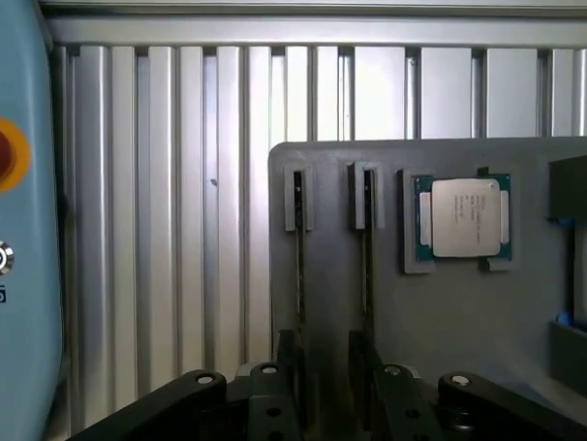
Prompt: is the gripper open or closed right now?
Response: it looks open, with a gap between its two black fingers.

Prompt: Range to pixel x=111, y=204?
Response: It's roughly 22.6 centimeters from the lens.

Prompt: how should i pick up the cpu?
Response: hold it gently by its edges and avoid touching the contacts underneath.

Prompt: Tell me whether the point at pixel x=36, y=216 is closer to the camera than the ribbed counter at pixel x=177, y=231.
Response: Yes.

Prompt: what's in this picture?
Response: a robot gripper is over a gray holder with a cpu and two thin upright parts in slots, all on a ribbed metal surface, with part of a blue panel on the left.

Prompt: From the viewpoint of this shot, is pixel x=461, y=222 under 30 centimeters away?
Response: Yes.

